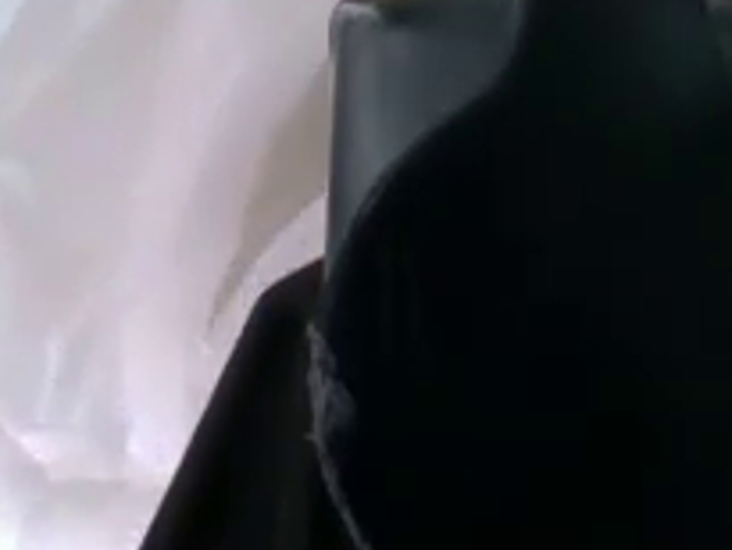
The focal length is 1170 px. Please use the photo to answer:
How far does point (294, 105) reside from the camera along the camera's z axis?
12.00 inches

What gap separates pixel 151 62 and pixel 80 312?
0.212 ft

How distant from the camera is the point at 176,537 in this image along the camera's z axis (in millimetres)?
89

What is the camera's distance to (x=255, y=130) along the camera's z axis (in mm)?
304

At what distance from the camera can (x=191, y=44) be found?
293 millimetres

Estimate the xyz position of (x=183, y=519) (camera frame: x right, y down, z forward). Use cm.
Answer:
(-1.4, 1.9, 9.1)

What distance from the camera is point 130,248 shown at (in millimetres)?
302

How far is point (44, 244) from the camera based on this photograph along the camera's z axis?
28.7 cm

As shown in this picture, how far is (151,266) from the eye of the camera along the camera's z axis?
1.001ft

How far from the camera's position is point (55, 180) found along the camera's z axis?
0.29 m

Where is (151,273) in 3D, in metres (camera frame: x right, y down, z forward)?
(-0.055, 0.000, 0.305)

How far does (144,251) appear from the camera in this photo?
304mm

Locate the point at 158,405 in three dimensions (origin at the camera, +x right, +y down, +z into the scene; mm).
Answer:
(-54, 34, 305)

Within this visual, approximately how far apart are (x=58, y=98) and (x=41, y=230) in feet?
0.11
